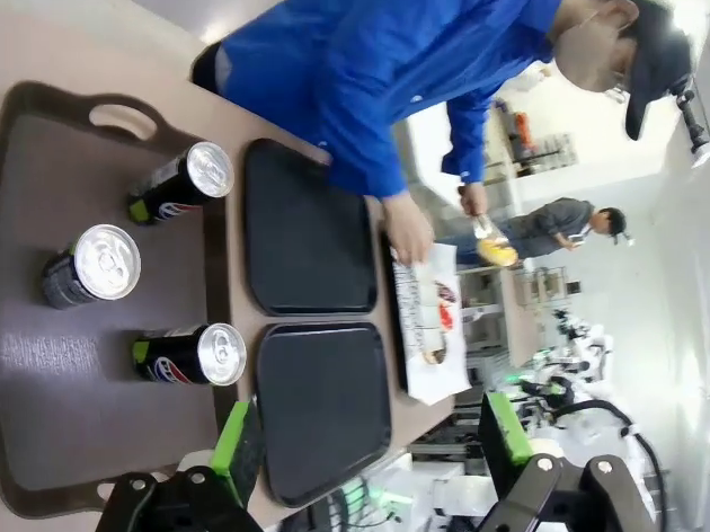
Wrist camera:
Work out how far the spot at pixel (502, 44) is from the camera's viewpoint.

Approx. 55.8 cm

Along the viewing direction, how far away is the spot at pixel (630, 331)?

Approx. 373.6 cm

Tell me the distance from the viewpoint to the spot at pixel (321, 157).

Approx. 72.7 cm

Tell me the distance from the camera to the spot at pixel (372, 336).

Approx. 76.3 cm

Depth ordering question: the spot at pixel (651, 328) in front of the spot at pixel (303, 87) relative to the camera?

No

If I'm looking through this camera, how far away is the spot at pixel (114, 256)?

Approx. 25.3 cm

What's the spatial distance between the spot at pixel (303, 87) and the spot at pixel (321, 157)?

Approx. 14.1 cm

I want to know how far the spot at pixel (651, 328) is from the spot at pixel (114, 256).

Approx. 481.8 cm

